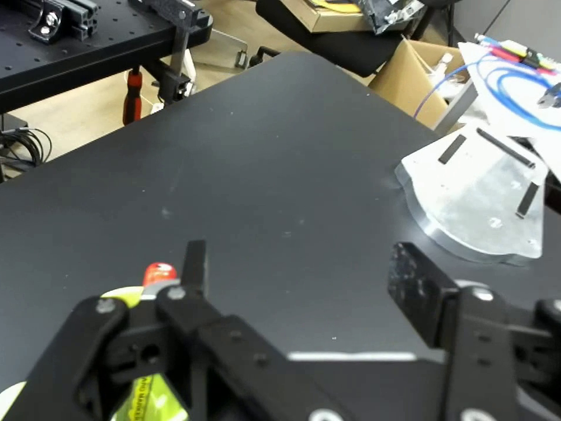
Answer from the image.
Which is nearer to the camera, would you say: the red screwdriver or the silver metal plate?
the silver metal plate
